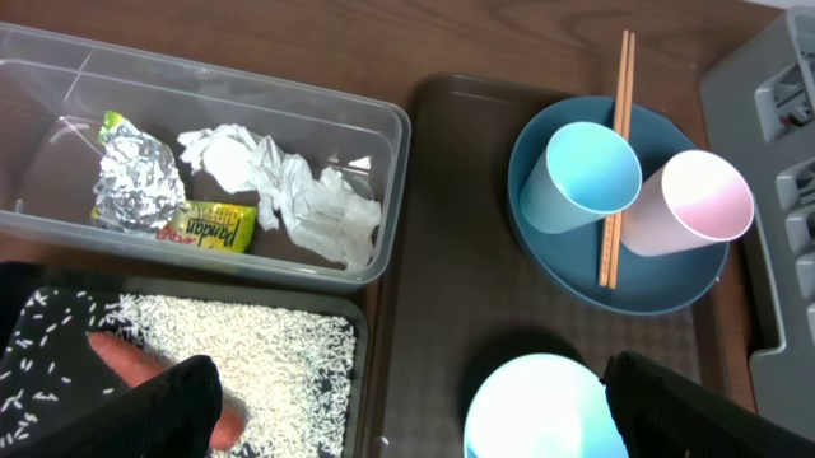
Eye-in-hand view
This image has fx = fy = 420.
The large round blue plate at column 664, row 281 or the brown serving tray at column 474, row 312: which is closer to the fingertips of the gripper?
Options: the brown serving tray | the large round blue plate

the brown serving tray

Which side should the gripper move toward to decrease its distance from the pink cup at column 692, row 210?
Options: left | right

right

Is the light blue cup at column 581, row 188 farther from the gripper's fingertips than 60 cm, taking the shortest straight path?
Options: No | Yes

No

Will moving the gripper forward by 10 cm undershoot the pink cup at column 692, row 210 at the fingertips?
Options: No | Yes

Yes

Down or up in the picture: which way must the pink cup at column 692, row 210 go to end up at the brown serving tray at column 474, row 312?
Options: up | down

down

